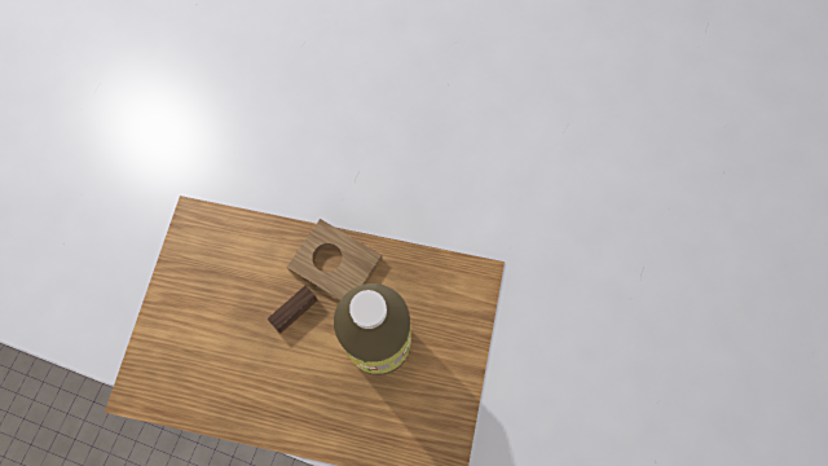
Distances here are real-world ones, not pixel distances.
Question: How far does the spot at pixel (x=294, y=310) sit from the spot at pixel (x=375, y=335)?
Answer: 17.0 cm

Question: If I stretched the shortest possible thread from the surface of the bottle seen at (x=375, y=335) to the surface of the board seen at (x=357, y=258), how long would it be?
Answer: 1.5 cm

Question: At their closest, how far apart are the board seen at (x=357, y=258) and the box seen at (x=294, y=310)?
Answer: 0.6 cm

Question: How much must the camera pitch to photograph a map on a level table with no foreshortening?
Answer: 18 deg

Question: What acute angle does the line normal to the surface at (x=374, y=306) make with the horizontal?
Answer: 90 deg

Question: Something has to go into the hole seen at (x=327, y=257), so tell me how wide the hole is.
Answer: 3.3 cm

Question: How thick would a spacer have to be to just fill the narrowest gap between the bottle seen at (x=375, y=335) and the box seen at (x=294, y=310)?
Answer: 4.8 cm

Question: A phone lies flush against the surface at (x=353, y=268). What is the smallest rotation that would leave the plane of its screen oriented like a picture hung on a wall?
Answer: 90 deg

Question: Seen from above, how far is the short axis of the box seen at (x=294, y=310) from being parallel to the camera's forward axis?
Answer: 43 deg

